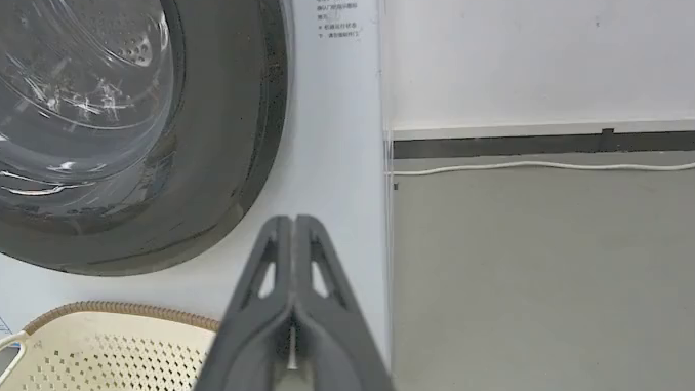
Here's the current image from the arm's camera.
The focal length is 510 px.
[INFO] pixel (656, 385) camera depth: 62.9 cm.
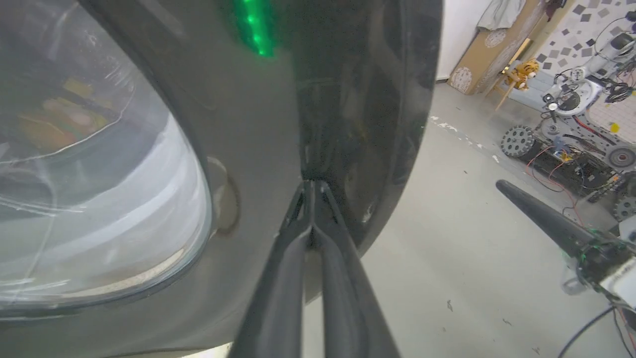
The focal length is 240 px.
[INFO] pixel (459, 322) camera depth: 64.1 cm.
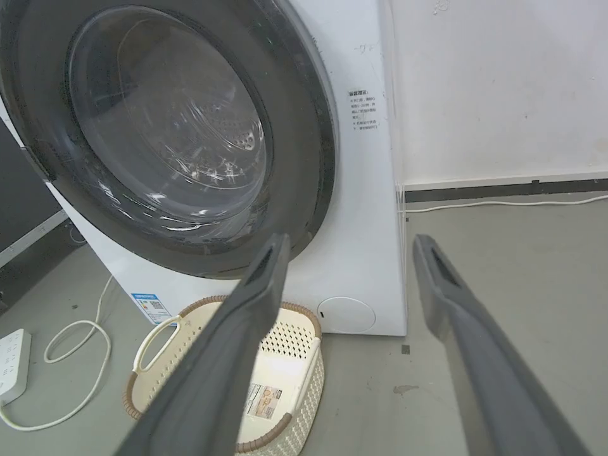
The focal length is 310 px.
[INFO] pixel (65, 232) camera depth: 130.5 cm.
